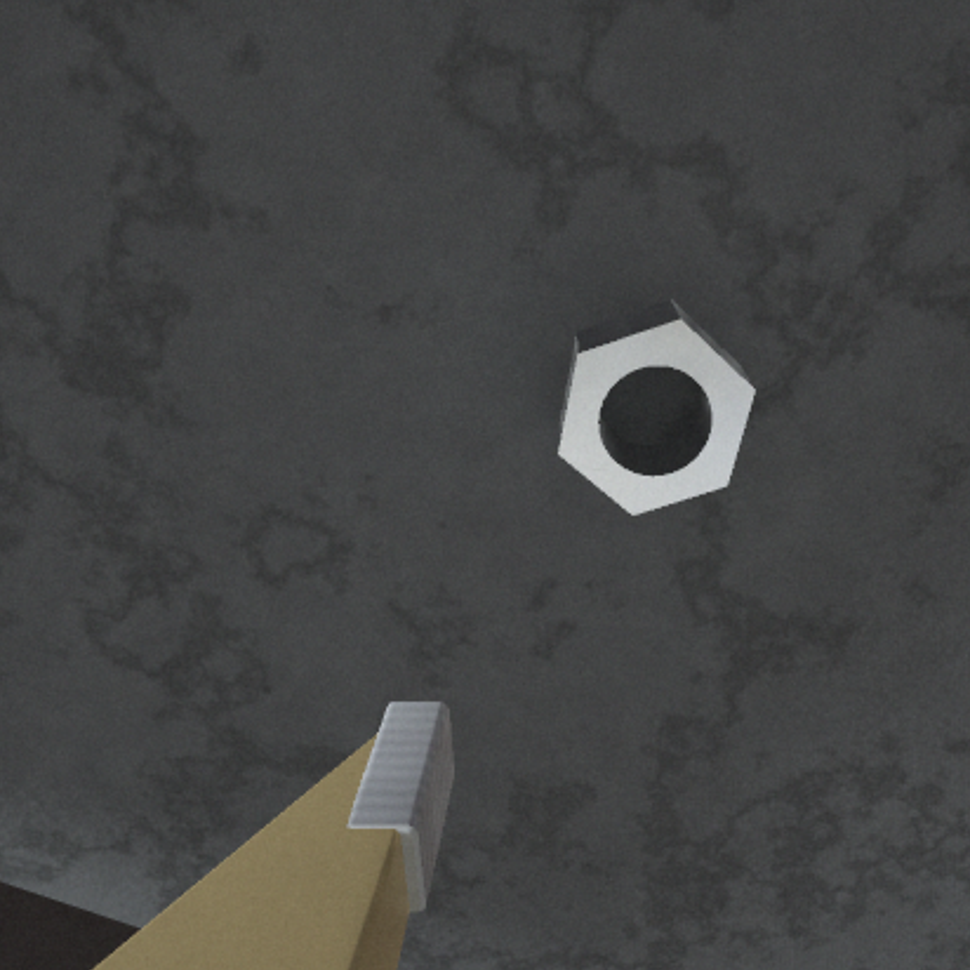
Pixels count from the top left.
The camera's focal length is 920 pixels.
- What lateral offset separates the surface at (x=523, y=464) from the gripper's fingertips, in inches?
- left by 1.4 in
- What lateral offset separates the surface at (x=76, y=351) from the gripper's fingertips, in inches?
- left by 5.3 in
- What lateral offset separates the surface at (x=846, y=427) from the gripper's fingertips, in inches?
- right by 1.7 in
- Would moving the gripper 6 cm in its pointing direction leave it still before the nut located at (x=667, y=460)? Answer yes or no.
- yes
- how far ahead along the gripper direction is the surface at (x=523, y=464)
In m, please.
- 0.116 m
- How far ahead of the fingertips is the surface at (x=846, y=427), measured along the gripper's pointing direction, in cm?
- 11.8 cm
